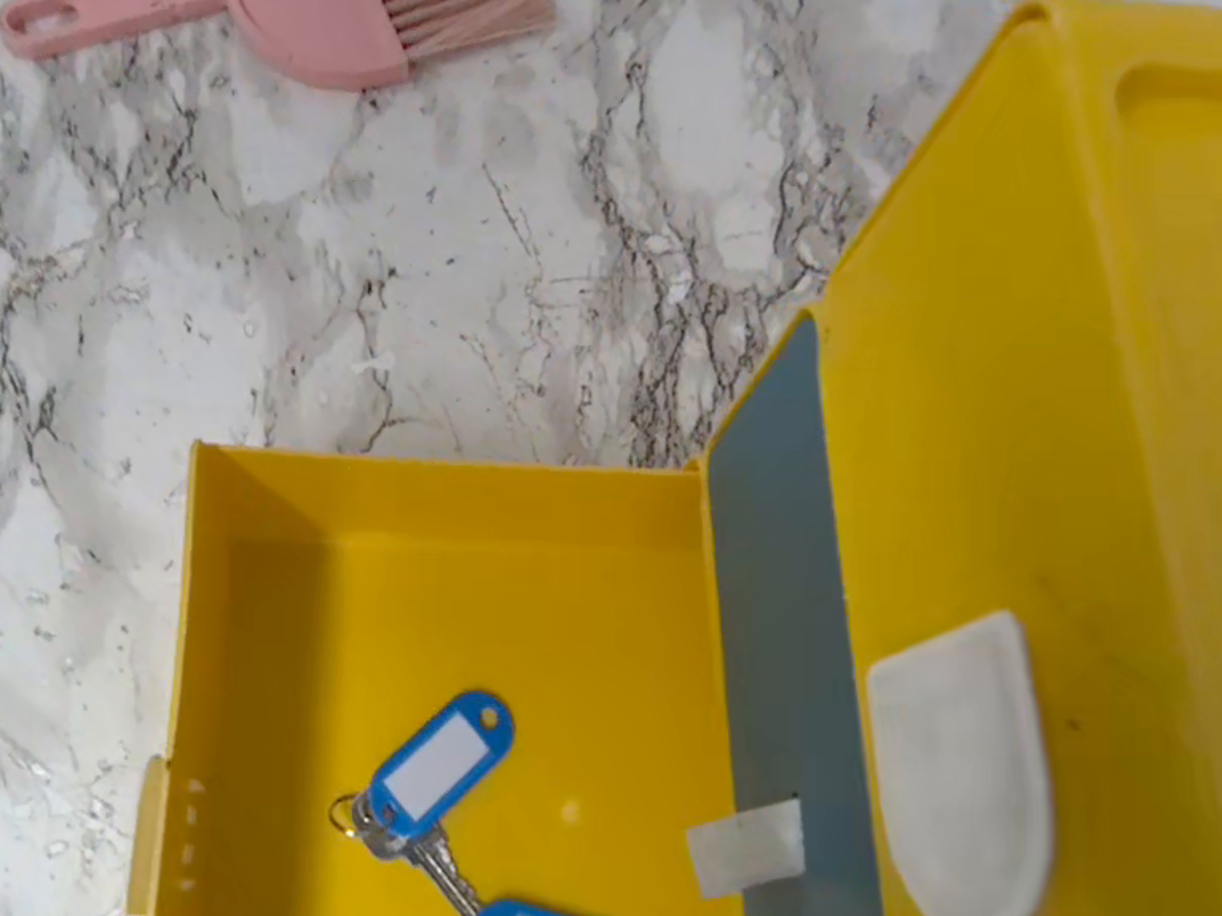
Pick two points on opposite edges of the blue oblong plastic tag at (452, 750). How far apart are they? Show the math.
Real span: about 4.9 cm
Opposite edges: (380, 823), (501, 703)
Span in pixels = sqrt((501 - 380)^2 + (823 - 703)^2) = 170 px
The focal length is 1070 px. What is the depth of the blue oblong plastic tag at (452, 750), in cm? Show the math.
Distance = focal length * real span / span in pixels = 1070 * 4.9 / 170 = 30.8 cm
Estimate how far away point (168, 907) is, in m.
0.258
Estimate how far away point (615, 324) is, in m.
0.372
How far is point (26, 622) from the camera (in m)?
0.321
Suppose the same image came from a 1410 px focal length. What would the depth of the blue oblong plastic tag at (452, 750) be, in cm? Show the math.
Distance = focal length * real span / span in pixels = 1410 * 4.9 / 170 = 40.6 cm
